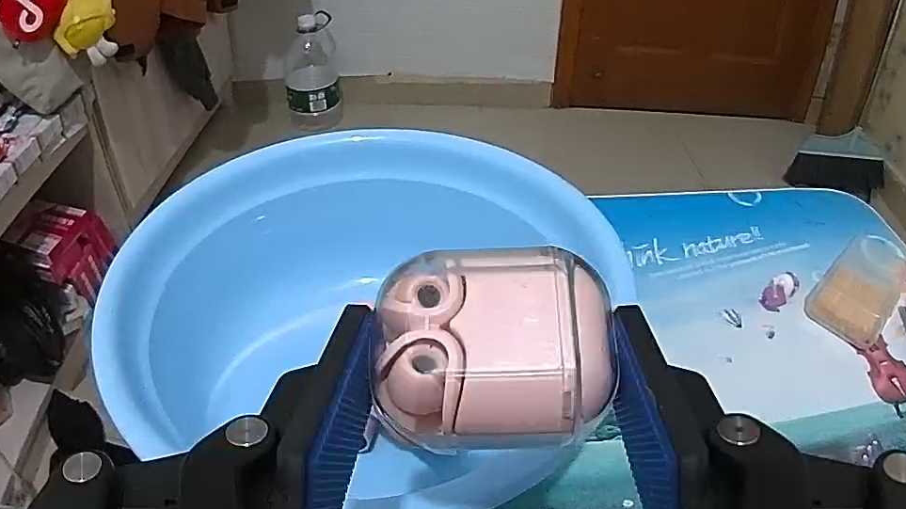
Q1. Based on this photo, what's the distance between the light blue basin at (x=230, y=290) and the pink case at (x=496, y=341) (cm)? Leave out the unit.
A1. 26.7

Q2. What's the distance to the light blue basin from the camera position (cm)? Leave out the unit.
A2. 31.3

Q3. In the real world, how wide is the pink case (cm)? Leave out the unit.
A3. 4.2

